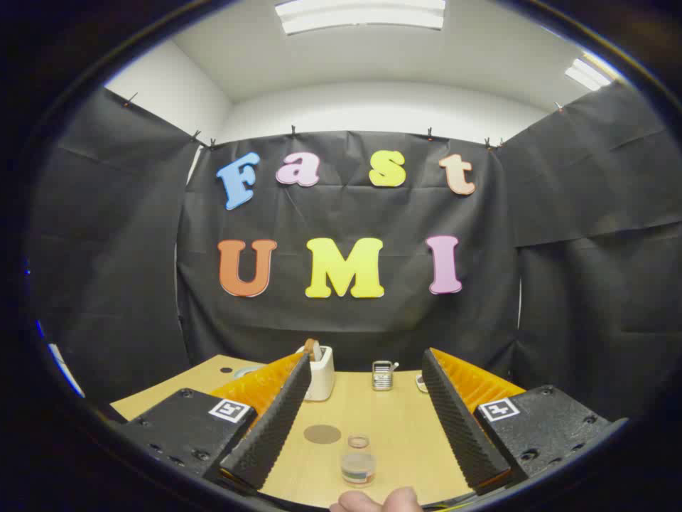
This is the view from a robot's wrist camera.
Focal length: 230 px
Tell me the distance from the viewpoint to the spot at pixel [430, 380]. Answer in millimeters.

~115 millimeters

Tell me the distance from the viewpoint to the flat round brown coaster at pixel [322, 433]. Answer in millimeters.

~431 millimeters

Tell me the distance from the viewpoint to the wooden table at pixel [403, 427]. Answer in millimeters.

~442 millimeters

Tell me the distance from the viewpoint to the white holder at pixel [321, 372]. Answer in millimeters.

~607 millimeters

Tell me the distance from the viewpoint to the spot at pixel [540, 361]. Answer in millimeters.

~638 millimeters

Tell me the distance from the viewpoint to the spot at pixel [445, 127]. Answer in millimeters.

~1225 millimeters

